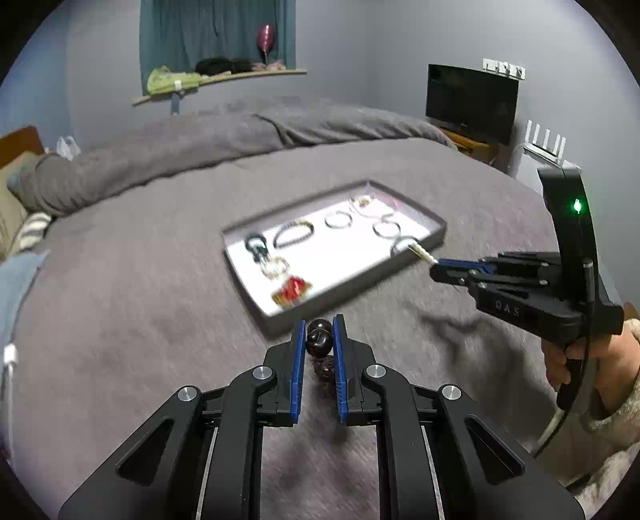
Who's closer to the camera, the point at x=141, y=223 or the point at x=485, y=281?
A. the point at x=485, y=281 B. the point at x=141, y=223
A.
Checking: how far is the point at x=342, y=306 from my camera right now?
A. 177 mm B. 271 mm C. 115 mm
B.
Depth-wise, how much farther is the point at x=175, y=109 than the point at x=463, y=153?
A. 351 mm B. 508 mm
A.
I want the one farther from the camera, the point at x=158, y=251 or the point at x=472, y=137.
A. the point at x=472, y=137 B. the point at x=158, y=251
A.
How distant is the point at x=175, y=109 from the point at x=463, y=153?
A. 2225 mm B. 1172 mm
A.
